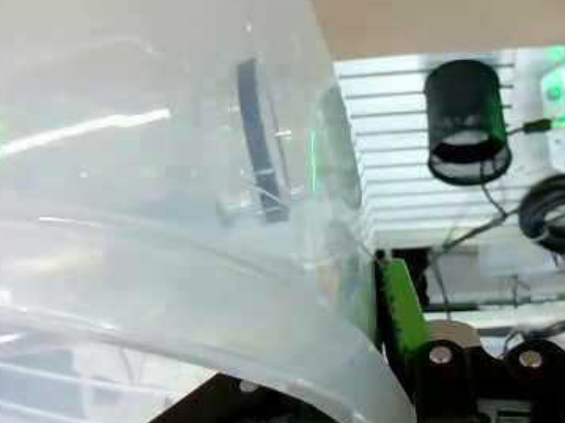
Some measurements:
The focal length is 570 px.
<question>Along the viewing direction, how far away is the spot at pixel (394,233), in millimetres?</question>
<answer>Its depth is about 800 mm.</answer>
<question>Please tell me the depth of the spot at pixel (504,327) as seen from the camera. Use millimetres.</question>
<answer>Close to 778 mm.</answer>
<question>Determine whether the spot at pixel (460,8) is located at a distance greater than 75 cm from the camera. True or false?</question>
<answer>False</answer>
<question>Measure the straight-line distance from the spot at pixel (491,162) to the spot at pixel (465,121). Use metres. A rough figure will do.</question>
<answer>Around 0.05 m.</answer>
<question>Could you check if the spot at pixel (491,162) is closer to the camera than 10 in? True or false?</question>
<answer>False</answer>
